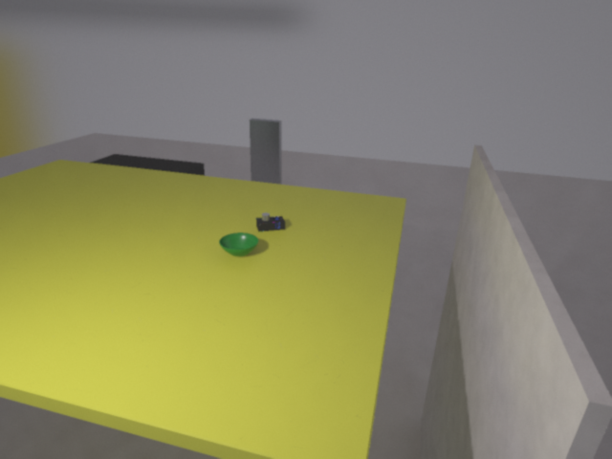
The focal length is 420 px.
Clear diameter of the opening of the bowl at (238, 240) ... 8.6 centimetres
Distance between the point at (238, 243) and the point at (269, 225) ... 11.7 centimetres
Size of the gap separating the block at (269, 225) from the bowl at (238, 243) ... 7.9 centimetres
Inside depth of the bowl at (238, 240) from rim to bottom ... 2.9 centimetres
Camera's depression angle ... 24 deg
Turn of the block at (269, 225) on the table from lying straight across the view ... 15 deg
